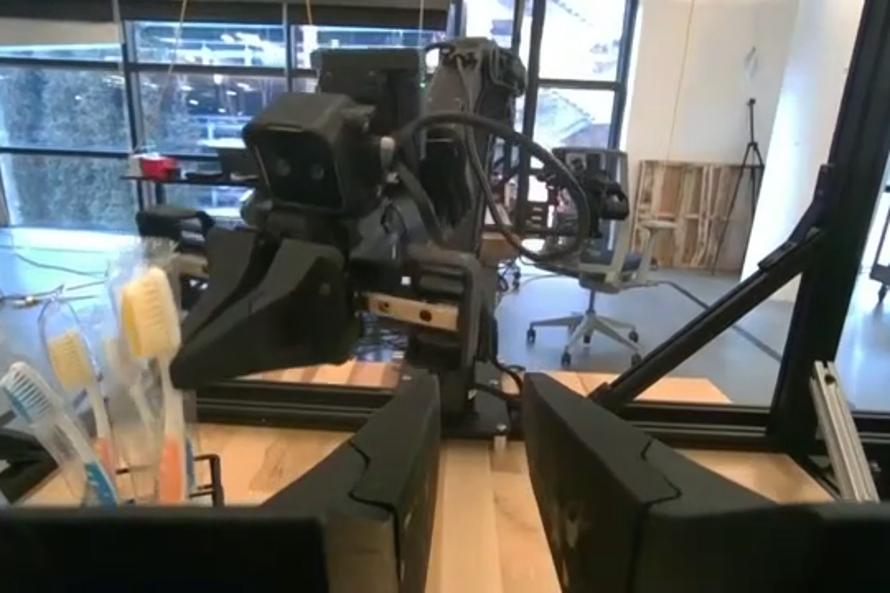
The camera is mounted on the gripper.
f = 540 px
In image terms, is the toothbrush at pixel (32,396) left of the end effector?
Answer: yes
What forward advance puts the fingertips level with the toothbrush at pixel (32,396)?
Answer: approximately 5.1 inches
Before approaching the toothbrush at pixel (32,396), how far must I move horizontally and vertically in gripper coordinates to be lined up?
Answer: 8.2 inches left, 3.0 inches down
